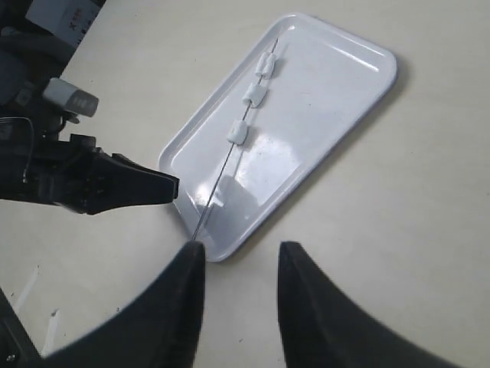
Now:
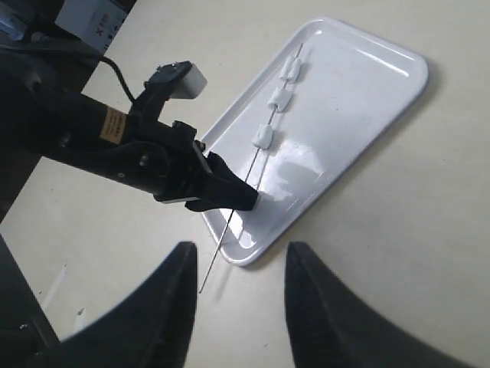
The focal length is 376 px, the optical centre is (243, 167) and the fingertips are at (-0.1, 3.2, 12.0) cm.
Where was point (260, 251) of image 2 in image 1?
[235, 248]
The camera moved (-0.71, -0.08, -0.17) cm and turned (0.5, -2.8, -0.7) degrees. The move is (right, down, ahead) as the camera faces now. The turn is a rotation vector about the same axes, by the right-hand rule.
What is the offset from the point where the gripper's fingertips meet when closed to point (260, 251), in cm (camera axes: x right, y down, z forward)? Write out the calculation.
Match in image 1: (235, 248)
Lens distortion: small
With the camera's turn undone = (235, 248) rotated by (-0.5, 2.8, 0.7) degrees = (252, 251)
Shift in x = 252 − 260 = -8 px, too small to triangulate
Estimated depth ≈ 34.7 cm
Right of the camera = (x − centre x) × depth / focal length = (260 − 243) × 34.7 / 376 = 1.6 cm
Down from the camera = (y − centre y) × depth / focal length = (251 − 167) × 34.7 / 376 = 7.8 cm
From the fingertips = (right, down, depth) − fingertips = (1.6, 7.8, 34.7) − (-0.1, 3.2, 12.0) = (1.7, 4.6, 22.7) cm
Between the fingers? no
